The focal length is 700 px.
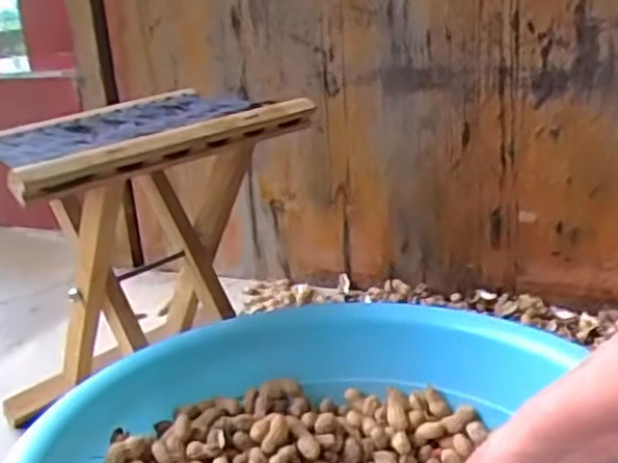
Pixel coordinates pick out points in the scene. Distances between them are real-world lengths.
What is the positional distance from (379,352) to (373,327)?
2.4cm

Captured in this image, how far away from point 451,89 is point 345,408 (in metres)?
0.468

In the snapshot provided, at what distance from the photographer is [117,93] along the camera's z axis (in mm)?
1154

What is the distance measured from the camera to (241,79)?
1.074 meters

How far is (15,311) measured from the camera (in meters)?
1.071

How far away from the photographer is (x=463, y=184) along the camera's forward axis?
0.958 meters

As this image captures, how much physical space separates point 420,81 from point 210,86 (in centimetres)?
34.9

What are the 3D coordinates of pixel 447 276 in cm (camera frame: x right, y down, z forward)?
(20.0, 6.5, 102.6)

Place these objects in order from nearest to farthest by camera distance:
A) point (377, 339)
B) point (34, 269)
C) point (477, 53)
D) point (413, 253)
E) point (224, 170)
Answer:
point (377, 339) → point (224, 170) → point (477, 53) → point (413, 253) → point (34, 269)

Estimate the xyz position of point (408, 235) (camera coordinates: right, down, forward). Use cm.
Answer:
(14.2, 0.5, 101.3)

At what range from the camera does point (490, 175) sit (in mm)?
948

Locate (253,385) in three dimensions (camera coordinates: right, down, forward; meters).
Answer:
(-0.052, 0.146, 0.661)

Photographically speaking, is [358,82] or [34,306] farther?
[34,306]

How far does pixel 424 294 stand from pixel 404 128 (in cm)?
24.0

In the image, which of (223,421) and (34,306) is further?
(34,306)

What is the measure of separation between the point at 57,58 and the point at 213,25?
793mm

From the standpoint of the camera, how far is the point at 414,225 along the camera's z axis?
1003mm

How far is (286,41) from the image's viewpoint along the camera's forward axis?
1011 millimetres

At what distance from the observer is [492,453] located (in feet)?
1.362

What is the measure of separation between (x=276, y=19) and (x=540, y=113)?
39.3cm

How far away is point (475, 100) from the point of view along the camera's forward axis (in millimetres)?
940

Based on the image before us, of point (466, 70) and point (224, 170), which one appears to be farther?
point (466, 70)

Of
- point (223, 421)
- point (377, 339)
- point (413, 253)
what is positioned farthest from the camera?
point (413, 253)
